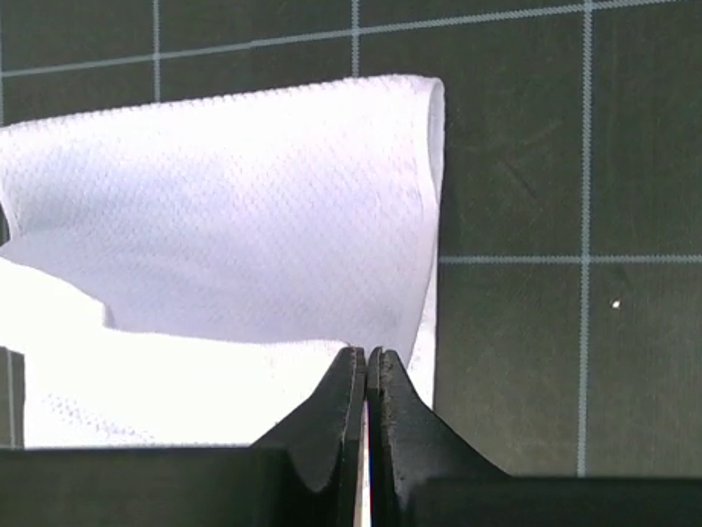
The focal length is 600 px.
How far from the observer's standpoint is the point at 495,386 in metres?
0.267

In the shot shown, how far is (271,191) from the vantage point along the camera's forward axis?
0.943 ft

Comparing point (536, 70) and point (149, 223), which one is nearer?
point (536, 70)

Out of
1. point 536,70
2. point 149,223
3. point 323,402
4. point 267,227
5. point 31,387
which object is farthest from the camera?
point 31,387

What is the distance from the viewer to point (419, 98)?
0.844 ft

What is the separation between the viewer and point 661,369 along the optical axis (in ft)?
0.806

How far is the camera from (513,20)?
0.265m

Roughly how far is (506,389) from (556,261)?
0.062m

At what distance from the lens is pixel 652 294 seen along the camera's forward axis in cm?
24.7

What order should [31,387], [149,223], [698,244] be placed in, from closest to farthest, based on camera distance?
1. [698,244]
2. [149,223]
3. [31,387]

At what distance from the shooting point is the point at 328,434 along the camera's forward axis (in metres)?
0.089

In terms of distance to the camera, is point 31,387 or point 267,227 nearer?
point 267,227

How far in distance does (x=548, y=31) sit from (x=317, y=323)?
0.164 metres

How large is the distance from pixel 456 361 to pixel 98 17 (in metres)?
0.263

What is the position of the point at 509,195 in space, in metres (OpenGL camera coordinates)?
(0.071, 0.030, -0.265)

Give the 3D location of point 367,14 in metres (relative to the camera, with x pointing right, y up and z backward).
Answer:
(0.008, 0.117, -0.286)

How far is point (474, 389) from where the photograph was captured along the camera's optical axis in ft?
0.886

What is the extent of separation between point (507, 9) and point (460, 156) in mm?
67

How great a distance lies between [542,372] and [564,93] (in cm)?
12.3

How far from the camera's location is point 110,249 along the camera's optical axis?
12.26 inches

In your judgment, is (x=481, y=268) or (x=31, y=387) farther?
(x=31, y=387)

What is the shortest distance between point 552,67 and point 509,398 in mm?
147

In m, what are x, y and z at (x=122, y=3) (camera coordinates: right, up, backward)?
(-0.121, 0.137, -0.327)
